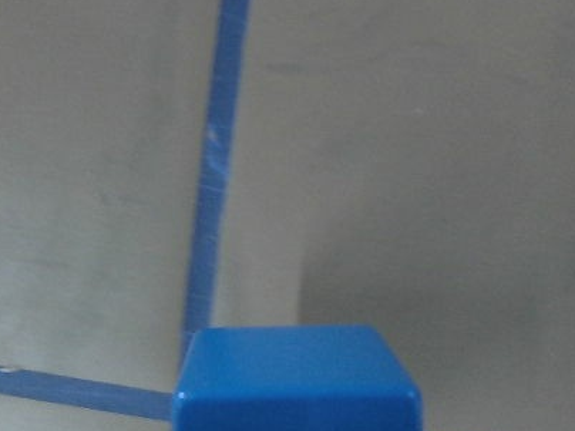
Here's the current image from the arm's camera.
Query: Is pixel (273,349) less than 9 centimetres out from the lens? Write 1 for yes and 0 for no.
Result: 0
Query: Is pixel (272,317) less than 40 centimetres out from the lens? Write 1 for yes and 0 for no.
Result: 1
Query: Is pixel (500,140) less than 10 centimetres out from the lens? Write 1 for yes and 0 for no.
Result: 0
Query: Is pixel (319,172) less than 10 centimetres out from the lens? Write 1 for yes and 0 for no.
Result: 0
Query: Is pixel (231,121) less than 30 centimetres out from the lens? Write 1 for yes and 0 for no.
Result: 1
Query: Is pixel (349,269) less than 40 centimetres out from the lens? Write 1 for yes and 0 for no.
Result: 1
